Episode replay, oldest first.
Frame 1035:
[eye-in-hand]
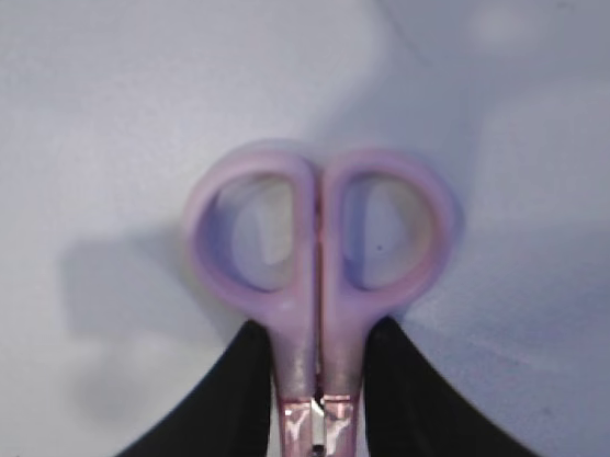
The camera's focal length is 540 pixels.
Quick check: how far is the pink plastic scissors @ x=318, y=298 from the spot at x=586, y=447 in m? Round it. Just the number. 0.08
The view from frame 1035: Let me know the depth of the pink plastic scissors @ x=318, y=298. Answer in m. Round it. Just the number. 0.12
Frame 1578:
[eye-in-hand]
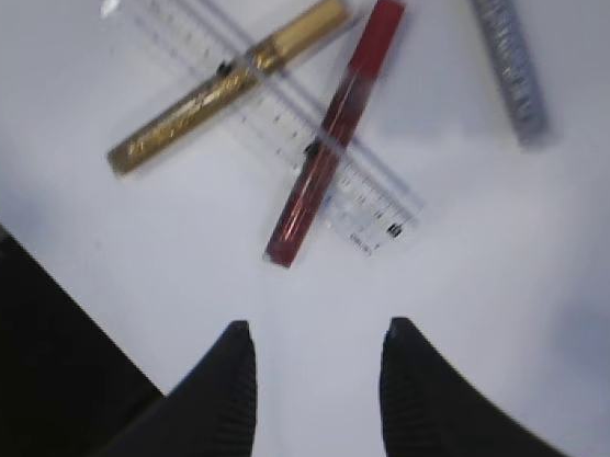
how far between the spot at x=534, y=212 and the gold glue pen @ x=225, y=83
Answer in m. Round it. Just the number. 0.14
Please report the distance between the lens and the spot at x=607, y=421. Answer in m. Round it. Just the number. 0.25
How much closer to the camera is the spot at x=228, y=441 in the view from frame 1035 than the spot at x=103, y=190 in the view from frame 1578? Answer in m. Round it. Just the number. 0.19
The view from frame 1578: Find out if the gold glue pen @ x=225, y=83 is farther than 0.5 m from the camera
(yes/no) No
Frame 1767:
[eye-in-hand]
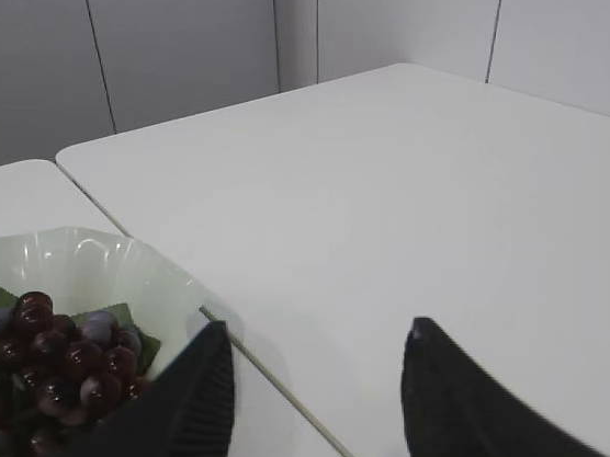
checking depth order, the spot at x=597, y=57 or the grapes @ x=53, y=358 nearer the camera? grapes @ x=53, y=358
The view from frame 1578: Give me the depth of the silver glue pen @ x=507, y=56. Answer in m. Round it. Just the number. 0.21
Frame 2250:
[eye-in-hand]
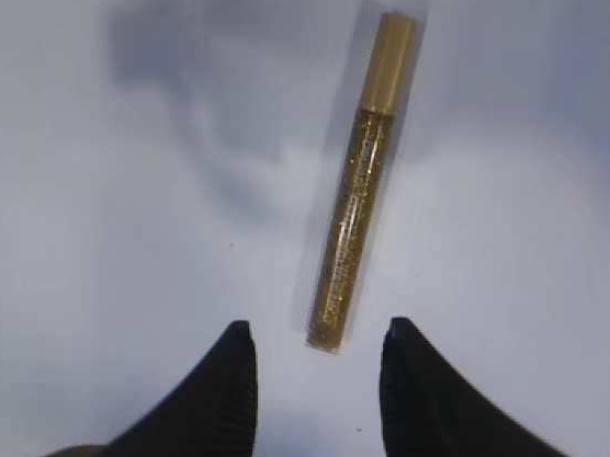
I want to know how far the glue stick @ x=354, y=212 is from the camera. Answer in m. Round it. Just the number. 0.20
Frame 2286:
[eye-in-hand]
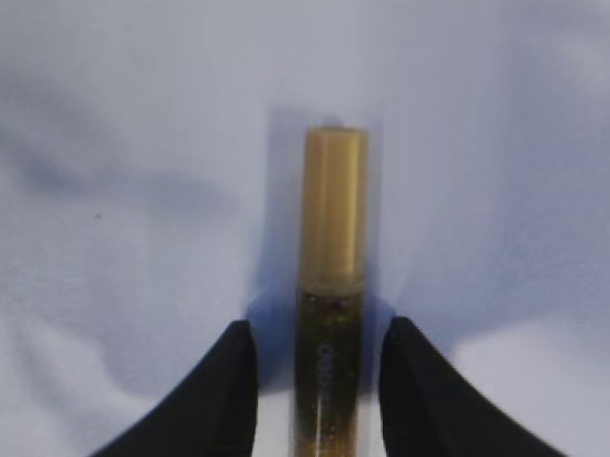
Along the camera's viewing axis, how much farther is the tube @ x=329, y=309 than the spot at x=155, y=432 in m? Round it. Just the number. 0.03
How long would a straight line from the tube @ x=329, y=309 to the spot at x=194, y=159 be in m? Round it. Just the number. 0.04
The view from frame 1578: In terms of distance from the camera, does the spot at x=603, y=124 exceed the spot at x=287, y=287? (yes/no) No
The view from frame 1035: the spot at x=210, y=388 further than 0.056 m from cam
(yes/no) Yes
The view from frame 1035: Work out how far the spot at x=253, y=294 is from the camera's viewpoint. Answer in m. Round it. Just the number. 0.11
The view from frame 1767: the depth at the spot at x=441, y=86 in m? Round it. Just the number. 0.83
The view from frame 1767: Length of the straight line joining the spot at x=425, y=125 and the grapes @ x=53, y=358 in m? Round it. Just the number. 0.54
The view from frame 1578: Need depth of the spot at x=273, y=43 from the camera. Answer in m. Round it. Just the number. 0.22
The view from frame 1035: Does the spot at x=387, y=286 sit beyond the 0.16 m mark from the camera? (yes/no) No
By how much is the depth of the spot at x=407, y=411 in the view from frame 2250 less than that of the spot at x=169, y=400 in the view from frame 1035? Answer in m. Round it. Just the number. 0.04
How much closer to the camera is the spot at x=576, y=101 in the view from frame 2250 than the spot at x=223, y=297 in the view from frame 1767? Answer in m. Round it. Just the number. 0.22
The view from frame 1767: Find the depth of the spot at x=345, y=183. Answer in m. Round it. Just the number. 0.55
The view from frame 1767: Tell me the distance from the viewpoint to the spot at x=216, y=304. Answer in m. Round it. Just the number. 0.39
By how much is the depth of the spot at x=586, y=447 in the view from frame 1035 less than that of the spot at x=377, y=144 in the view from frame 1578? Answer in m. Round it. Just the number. 0.10
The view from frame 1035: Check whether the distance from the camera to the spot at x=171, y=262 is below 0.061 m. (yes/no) No
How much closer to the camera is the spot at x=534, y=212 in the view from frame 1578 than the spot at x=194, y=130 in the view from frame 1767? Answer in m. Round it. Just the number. 0.46
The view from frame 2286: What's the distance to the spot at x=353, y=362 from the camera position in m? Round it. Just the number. 0.11
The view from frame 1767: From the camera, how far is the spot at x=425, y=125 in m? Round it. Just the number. 0.69
